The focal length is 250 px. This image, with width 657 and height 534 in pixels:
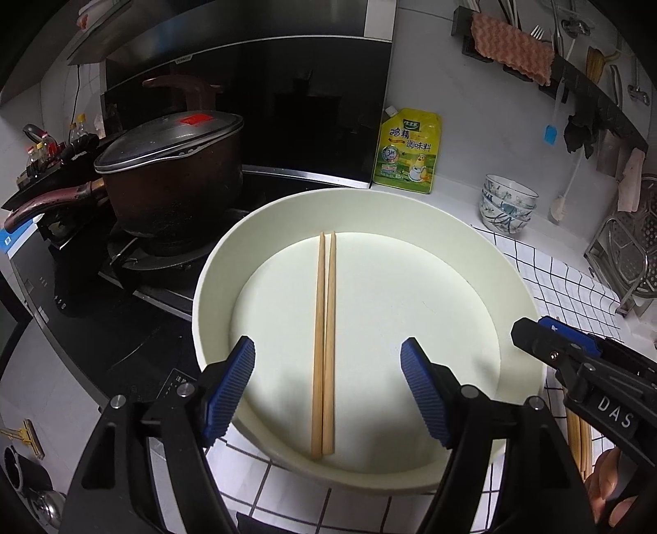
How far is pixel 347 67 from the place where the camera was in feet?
1.064

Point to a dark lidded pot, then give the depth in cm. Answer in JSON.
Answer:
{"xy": [172, 176], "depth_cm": 19.1}

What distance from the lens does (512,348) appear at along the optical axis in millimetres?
186

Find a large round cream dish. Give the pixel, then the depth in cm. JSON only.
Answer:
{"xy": [444, 229], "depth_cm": 27.5}

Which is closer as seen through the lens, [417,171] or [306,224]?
[306,224]

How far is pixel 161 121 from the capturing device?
194mm

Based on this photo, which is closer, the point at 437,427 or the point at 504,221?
the point at 437,427

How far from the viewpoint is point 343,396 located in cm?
17.1

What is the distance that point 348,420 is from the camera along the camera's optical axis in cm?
15.8

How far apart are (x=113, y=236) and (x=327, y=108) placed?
0.411m

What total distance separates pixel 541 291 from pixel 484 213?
0.609 feet

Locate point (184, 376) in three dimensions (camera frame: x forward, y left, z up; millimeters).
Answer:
(188, 130, -92)

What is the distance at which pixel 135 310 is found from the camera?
227mm

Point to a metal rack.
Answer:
(632, 255)

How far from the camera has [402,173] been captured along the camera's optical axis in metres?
0.473

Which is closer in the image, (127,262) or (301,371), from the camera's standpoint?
(301,371)

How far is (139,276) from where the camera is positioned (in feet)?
0.788

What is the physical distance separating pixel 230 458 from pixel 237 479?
1.8cm

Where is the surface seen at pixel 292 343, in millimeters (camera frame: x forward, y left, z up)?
(201, 29, -56)

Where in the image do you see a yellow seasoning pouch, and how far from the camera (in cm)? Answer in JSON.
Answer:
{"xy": [408, 151], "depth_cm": 45.4}

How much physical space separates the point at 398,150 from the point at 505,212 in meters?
0.243
